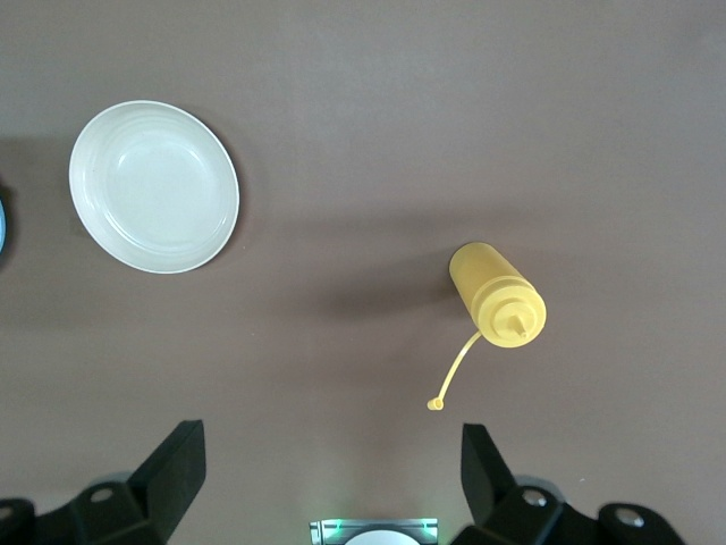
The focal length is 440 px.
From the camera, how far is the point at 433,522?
66.9 centimetres

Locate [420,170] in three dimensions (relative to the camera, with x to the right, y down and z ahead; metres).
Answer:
(0.064, -0.121, 0.516)

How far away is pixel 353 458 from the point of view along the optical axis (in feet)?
2.093

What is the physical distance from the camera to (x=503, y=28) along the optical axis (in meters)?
0.470

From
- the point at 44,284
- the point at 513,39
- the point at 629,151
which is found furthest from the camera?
the point at 44,284

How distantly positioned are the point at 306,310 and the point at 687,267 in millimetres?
483

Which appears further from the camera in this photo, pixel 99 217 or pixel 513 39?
pixel 99 217

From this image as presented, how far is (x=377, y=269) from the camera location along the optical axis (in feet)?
1.814

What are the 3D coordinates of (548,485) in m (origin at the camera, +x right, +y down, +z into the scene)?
(0.270, 0.312, 0.643)

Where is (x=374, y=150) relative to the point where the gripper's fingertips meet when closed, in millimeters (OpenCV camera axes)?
(21, -204, 346)

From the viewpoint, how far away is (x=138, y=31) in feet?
1.575

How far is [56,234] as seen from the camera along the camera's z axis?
0.550 metres

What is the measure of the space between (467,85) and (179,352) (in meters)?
0.496

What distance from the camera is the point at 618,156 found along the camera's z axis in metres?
0.505

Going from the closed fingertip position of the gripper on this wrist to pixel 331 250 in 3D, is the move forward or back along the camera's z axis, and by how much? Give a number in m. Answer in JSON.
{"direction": "forward", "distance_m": 0.383}

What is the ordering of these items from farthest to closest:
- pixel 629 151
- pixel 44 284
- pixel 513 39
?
pixel 44 284 → pixel 629 151 → pixel 513 39

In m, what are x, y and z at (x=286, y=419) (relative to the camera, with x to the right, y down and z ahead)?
(-0.113, 0.206, 0.622)

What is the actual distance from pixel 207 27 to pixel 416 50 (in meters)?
0.232

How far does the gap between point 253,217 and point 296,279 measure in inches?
3.70

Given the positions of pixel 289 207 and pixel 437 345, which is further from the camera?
pixel 437 345

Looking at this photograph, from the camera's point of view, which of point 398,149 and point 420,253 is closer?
point 398,149

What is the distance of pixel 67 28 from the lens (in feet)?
1.579

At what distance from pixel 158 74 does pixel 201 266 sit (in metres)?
0.227

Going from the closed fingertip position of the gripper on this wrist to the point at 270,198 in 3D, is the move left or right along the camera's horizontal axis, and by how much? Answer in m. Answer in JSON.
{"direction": "left", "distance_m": 0.104}

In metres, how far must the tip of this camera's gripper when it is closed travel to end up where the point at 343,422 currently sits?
0.482

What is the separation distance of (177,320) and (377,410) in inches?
11.70

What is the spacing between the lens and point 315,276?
0.557 m
